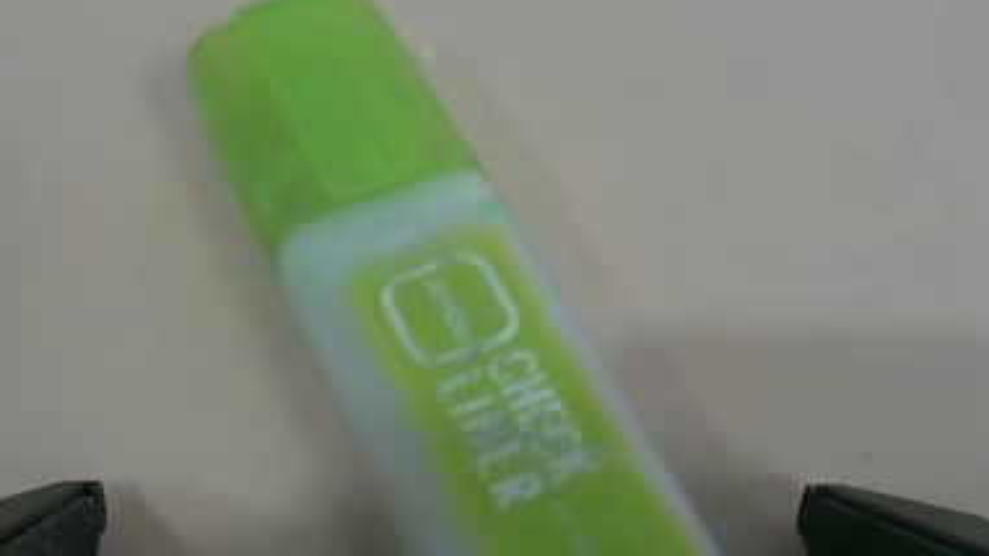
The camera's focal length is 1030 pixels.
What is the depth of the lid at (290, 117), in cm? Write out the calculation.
True span ≈ 2.3 cm
Opposite edges: (216, 149), (417, 65)
Span in the image = √((417 − 216)² + (149 − 65)²) = 218 px
Distance = focal length × true span ÷ span in the image = 1030 × 2.3 ÷ 218 = 10.9 cm
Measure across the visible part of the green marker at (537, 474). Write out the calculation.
True span ≈ 2.3 cm
Opposite edges: (405, 548), (635, 421)
Span in the image = √((635 − 405)² + (548 − 421)²) = 263 px
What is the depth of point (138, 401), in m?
0.11
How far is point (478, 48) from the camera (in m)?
0.12
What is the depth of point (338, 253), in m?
0.10
